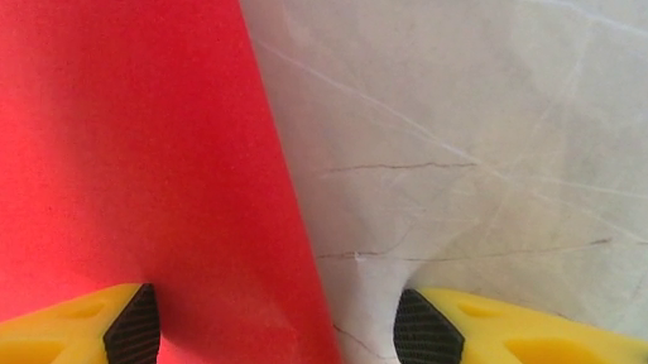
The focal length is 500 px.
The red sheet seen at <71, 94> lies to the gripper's left.
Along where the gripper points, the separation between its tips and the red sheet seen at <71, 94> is 1.3 centimeters.
